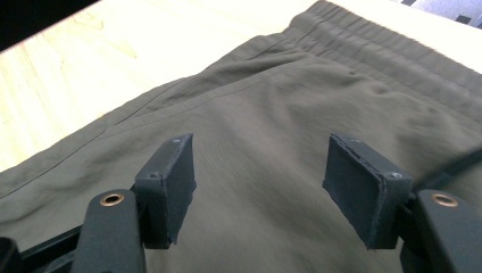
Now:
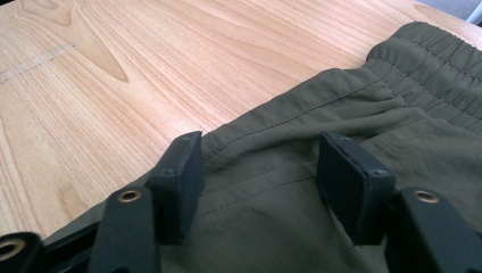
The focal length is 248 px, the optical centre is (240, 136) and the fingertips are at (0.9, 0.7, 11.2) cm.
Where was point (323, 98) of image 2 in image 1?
[250, 54]
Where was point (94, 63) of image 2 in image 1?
[117, 49]
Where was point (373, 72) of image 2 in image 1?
[284, 34]
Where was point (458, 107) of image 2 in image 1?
[337, 51]
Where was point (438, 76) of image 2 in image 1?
[326, 33]
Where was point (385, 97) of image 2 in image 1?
[289, 48]
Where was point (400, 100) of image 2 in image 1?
[299, 49]
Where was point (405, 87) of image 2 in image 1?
[304, 42]
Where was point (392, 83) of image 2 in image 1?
[297, 40]
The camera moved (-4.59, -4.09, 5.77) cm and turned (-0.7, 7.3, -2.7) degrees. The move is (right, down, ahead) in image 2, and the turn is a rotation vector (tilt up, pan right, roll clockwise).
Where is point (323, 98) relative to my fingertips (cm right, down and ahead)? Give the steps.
In image 1: (250, 54)
Lens distortion: small
Corrected for the turn = (250, 54) rotated by (0.7, -7.3, 2.7) degrees = (222, 50)
Shift in x = 222 - 323 = -101 px
Pixels from centre = 222 - 240 = -18 px
Depth = (focal length * move right - pixels from centre * move ahead) / shift = (248 * (-4.59) - (-18) * 5.77) / (-101) = (-1138.32 - (-103.86)) / (-101) = -1034.46 / (-101) = 10.2 cm
Right of the camera = (x - centre x) * depth / focal length = (323 - 240) * 10.2 / 248 = 3.4 cm
Down from the camera = (y - centre y) * depth / focal length = (98 - 136) * 10.2 / 248 = -1.6 cm
Offset = (right, down, depth) - fingertips = (3.4, -1.6, 10.2) - (0.9, 0.7, 11.2) = (2.5, -2.3, -1.0) cm
Would the fingertips close on that exact spot? no
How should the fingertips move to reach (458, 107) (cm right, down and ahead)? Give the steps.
In image 1: (337, 51)
Lens distortion: small
Corrected for the turn = (337, 51) rotated by (0.7, -7.3, 2.7) degrees = (306, 55)
Shift in x = 306 - 458 = -152 px
Pixels from centre = 306 - 240 = 66 px
Depth = (focal length * move right - pixels from centre * move ahead) / shift = (248 * (-4.59) - 66 * 5.77) / (-152) = (-1138.32 - 380.82) / (-152) = -1519.14 / (-152) = 10.0 cm
Right of the camera = (x - centre x) * depth / focal length = (458 - 240) * 10.0 / 248 = 8.8 cm
Down from the camera = (y - centre y) * depth / focal length = (107 - 136) * 10.0 / 248 = -1.2 cm
Offset = (right, down, depth) - fingertips = (8.8, -1.2, 10.0) - (0.9, 0.7, 11.2) = (7.9, -1.9, -1.2) cm
Would the fingertips close on that exact spot? no
